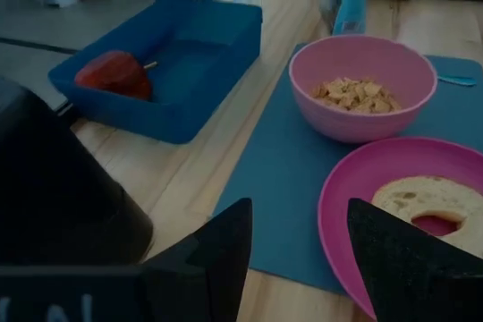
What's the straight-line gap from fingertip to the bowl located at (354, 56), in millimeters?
306
